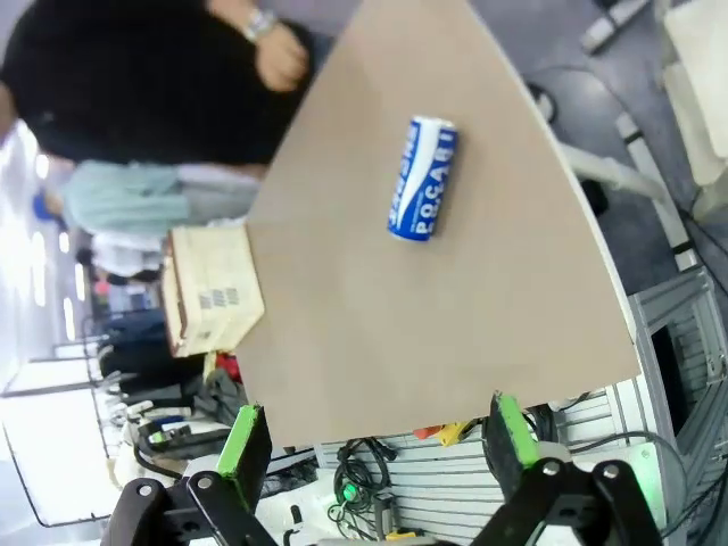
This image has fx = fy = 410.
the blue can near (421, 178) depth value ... 436 millimeters
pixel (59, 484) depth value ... 1683 millimeters
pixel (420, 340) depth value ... 535 millimeters
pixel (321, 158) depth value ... 694 millimeters
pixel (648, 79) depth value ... 878 millimeters
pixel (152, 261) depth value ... 3522 millimeters
